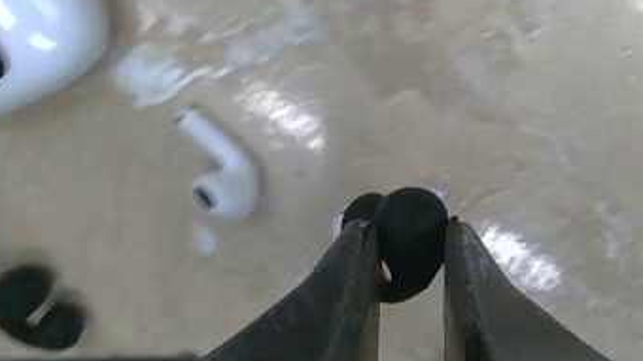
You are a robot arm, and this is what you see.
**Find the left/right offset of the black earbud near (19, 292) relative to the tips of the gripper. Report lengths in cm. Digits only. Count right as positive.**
-10.6

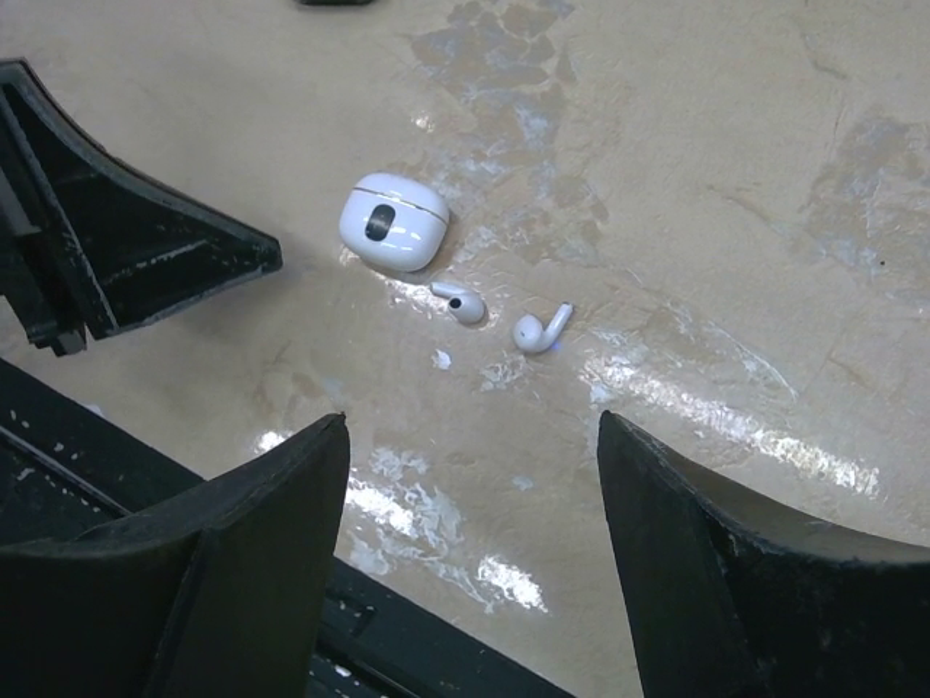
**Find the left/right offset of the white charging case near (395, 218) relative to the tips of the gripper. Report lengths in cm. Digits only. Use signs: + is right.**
-3.8

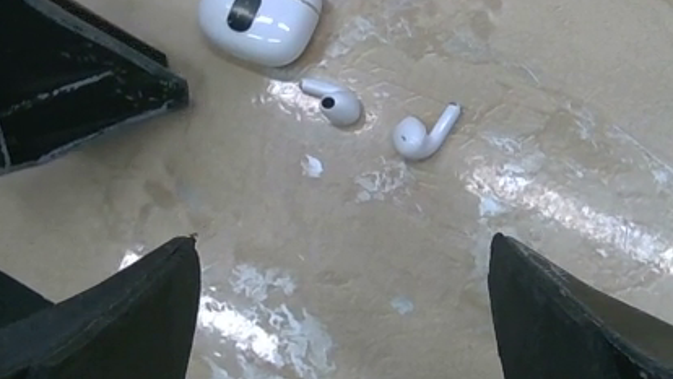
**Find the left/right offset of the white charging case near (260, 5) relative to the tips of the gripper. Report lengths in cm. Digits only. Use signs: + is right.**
-3.6

